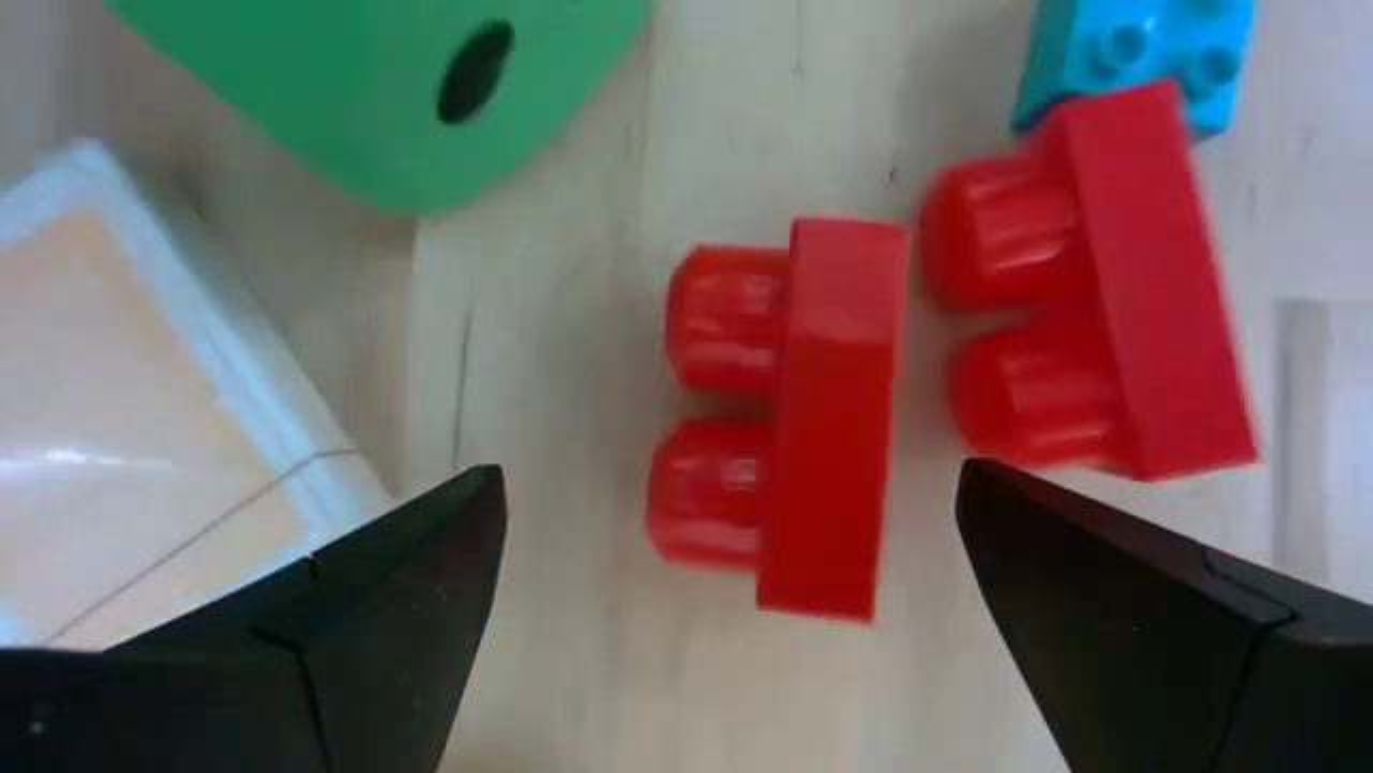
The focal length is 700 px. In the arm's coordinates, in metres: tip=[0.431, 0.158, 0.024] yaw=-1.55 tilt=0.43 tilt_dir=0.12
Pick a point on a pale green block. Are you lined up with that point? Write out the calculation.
Pale green block: pixel (331, 67)
Going straight down, the gripper lands at: (748, 499)
Offset right in the picture ~ -0.052 m
Offset up in the picture ~ 0.054 m
Picture right, in the arm's axes = (cos(yaw), sin(yaw)) = (cos(-1.55), sin(-1.55)) = (0.021, -1.000)
Picture up, in the arm's axes = (-sin(yaw), cos(yaw)) = (1.000, 0.021)
Move = offset right * picture right + offset up * picture up = -0.052 * (0.021, -1.000) + 0.054 * (1.000, 0.021) = (0.053, 0.053) m
Target = tip + move = (0.431, 0.158) + (0.053, 0.053) = (0.484, 0.211) m
Length of the move = sqrt(0.053**2 + 0.053**2) = 0.075 m
Lined up (within 0.02 m)? 0.075 >= 0.02, so no
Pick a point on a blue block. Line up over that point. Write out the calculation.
Blue block: pixel (1108, 44)
Going straight down, the gripper lands at: (748, 499)
Offset right in the picture ~ 0.065 m
Offset up in the picture ~ 0.080 m
Picture right, in the arm's axes = (cos(yaw), sin(yaw)) = (cos(-1.55), sin(-1.55)) = (0.021, -1.000)
Picture up, in the arm's axes = (-sin(yaw), cos(yaw)) = (1.000, 0.021)
Move = offset right * picture right + offset up * picture up = 0.065 * (0.021, -1.000) + 0.080 * (1.000, 0.021) = (0.081, -0.063) m
Target = tip + move = (0.431, 0.158) + (0.081, -0.063) = (0.512, 0.095) m
Length of the move = sqrt(0.081**2 + (-0.063)**2) = 0.103 m
Lined up before moving (within 0.02 m)? 0.103 >= 0.02, so no
